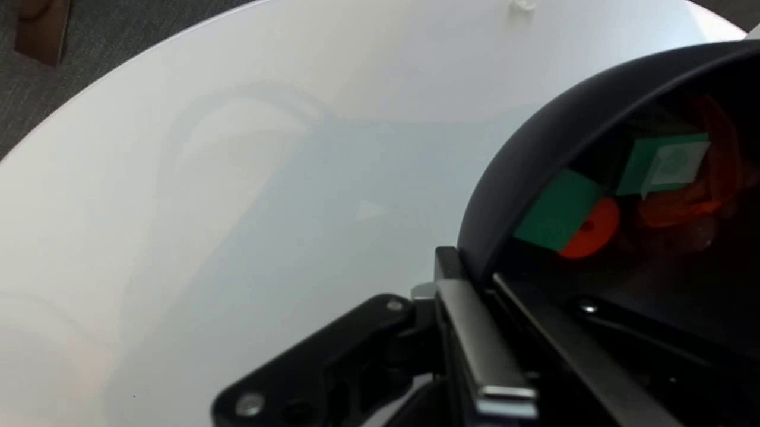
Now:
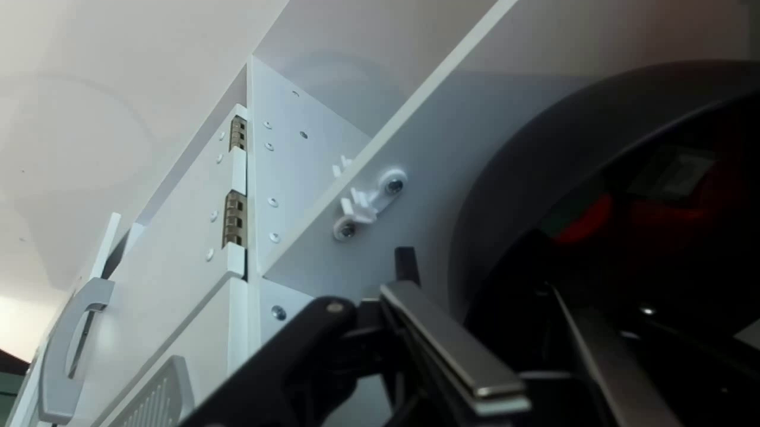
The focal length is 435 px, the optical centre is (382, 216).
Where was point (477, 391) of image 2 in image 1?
on the gripper
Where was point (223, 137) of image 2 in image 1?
out of view
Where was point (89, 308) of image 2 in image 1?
out of view
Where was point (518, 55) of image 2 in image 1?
out of view
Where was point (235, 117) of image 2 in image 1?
out of view
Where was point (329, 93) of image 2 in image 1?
hidden
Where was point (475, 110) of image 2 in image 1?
out of view
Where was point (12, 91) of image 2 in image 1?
[143, 324]
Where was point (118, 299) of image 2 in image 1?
out of view
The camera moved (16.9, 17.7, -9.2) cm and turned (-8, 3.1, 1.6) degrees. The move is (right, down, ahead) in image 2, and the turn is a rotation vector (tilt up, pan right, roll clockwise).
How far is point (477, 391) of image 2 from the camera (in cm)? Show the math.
Same point in image 1: it moves with the camera, so can't triangulate
Depth by eye ≈ 7.8 cm
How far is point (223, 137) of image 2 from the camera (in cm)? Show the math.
Same point in image 1: out of view, so can't triangulate
Depth by eye ≈ 32.1 cm
